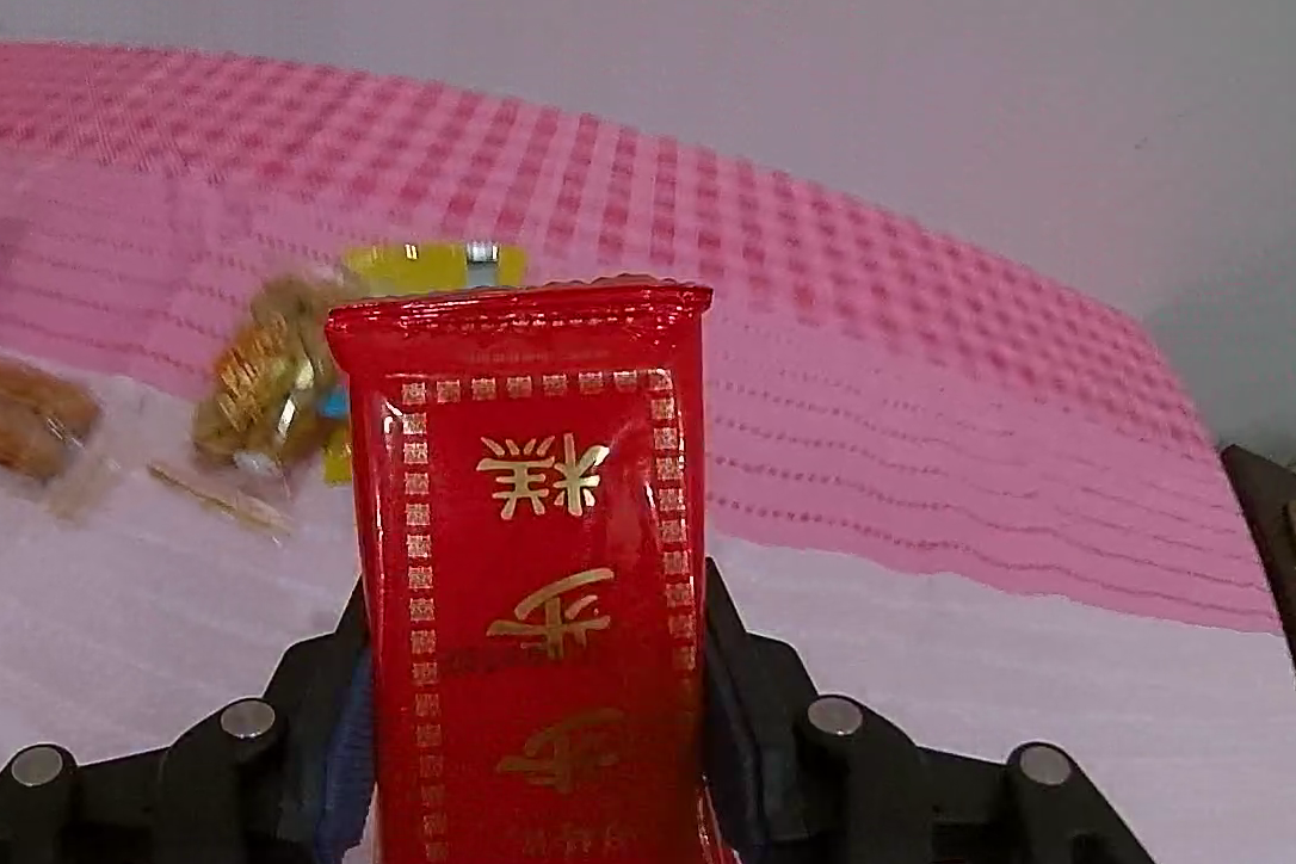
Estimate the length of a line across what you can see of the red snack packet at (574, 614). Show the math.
Physical size ~ 4.5 cm
Edges: (371, 629), (701, 605)
Size in the image = sqrt((701 - 371)**2 + (629 - 605)**2) = 331 px
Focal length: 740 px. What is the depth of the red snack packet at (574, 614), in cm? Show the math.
Depth = focal length * physical size / size in the image = 740 * 4.5 / 331 = 10.1 cm
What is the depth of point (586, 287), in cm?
10.7
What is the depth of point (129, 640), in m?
0.183
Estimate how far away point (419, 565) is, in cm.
9.7
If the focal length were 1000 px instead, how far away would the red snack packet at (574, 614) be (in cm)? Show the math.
Depth = focal length * physical size / size in the image = 1000 * 4.5 / 331 = 13.6 cm
